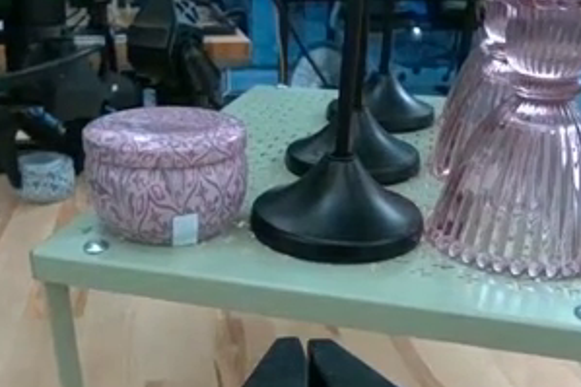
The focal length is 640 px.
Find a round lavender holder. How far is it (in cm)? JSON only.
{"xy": [168, 162], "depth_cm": 21.9}
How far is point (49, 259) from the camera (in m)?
0.23
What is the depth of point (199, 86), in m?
0.71
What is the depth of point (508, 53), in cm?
21.1
